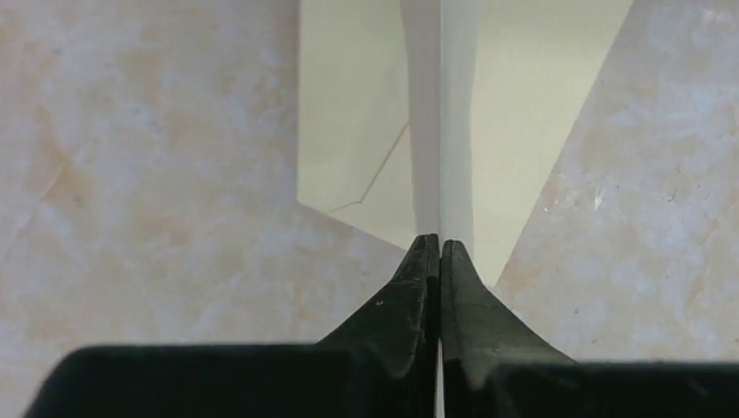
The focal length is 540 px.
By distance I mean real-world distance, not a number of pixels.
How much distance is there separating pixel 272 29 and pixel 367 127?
76mm

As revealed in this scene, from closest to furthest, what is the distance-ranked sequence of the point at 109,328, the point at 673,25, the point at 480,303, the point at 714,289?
the point at 480,303
the point at 673,25
the point at 714,289
the point at 109,328

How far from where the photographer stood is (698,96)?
0.284 m

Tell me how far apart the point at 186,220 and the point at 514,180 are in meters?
0.195

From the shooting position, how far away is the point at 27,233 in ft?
1.139

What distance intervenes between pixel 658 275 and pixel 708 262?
31mm

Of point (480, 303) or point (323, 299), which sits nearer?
point (480, 303)

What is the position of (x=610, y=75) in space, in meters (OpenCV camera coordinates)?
(0.138, -0.077, 0.289)

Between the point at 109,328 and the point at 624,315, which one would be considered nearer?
the point at 624,315

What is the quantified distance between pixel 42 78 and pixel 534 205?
29.4 centimetres

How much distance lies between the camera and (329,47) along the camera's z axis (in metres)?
0.304

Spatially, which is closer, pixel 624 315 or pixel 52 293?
pixel 624 315

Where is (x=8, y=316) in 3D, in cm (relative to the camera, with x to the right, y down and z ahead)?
(-21.8, 6.5, 35.8)

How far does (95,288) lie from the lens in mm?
348

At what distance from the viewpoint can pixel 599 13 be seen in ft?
0.930

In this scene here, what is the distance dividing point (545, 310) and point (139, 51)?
281 millimetres

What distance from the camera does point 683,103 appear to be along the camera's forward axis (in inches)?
11.26

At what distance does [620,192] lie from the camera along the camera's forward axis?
0.300 metres

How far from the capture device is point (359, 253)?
325 mm

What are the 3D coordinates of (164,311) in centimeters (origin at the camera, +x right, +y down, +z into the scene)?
(-12.2, 6.2, 34.6)

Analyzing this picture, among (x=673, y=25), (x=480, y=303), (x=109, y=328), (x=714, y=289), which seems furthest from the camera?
(x=109, y=328)

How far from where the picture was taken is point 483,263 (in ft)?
1.040

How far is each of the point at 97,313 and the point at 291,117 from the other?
170 mm
